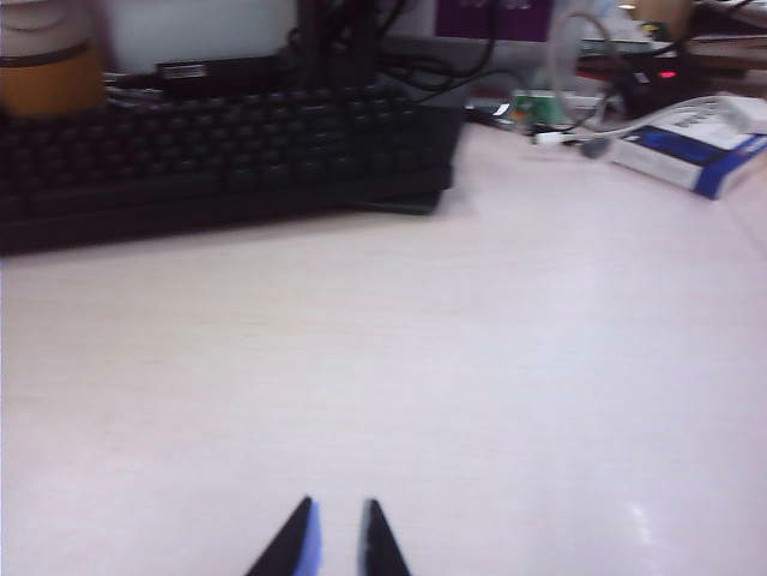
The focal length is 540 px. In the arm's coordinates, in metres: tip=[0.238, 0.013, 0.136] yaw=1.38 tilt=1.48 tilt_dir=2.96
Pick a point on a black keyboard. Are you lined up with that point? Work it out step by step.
Black keyboard: at (216, 155)
Spot straight below the gripper: below the image
Gap right in the image ≈ -0.123 m
Gap up in the image ≈ 0.319 m
Image right, in the arm's axes = (cos(yaw), sin(yaw)) = (cos(1.38), sin(1.38)) = (0.190, 0.982)
Image up, in the arm's axes = (-sin(yaw), cos(yaw)) = (-0.982, 0.190)
Move = gap right · image right + gap up · image up = -0.123 · (0.190, 0.982) + 0.319 · (-0.982, 0.190) = (-0.337, -0.060) m
Target = tip + move = (0.238, 0.013) + (-0.337, -0.060) = (-0.099, -0.047) m
Distance to move = √((-0.337)² + (-0.060)²) = 0.342 m
Lined up (within 0.02 m)? 0.342 ≥ 0.02, so no
